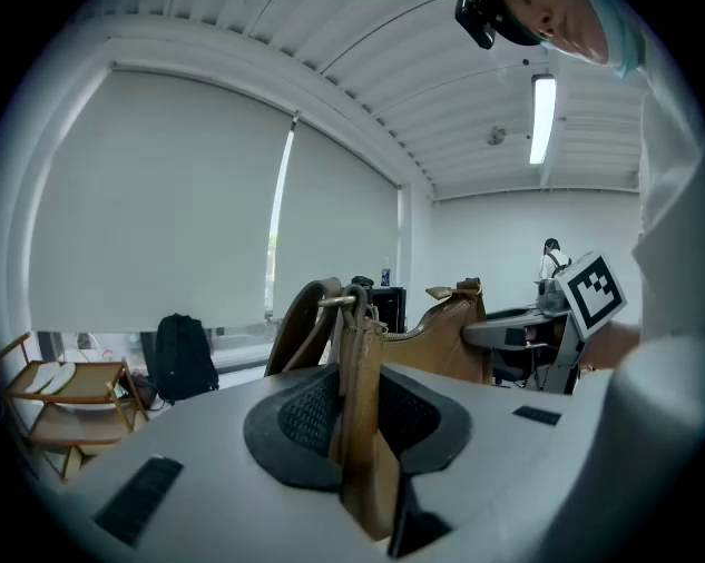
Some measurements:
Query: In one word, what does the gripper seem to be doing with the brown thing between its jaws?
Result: Grasping
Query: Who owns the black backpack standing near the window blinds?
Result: Can't tell from the photo.
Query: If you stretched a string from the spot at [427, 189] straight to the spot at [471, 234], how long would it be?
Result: They're about 3.9 ft apart.
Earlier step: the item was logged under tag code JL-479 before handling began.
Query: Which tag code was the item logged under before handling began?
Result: The item was logged under tag code JL-479.
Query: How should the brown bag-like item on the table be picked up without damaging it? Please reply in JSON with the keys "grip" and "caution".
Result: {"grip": "hold it gently by a sturdy part such as its strap", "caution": "avoid pinching hard or scraping the brown surface"}
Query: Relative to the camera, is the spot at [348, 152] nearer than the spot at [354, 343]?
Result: No.
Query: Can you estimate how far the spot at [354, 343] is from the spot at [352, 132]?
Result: Approximately 6.9 ft.
